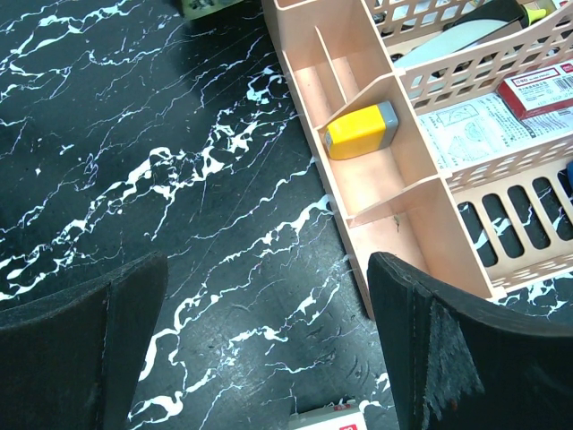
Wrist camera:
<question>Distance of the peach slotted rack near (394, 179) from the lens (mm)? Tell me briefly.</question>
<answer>292 mm.</answer>
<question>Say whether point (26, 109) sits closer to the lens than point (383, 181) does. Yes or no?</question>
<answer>No</answer>
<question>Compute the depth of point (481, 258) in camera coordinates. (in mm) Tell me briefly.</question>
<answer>About 298 mm.</answer>
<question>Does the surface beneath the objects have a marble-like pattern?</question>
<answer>Yes, the surface is dark with white, marble-like veins.</answer>
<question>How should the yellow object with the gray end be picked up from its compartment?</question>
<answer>Grip its opposite sides gently and lift straight up, clear of the dividers.</answer>
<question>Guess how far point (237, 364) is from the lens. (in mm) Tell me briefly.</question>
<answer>About 290 mm.</answer>
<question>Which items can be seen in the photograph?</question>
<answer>Peach organizer, yellow-and-gray object, red-and-white box, printed paper, dark-handled bladed tool, partly visible items at the edges, black gripper fingers.</answer>
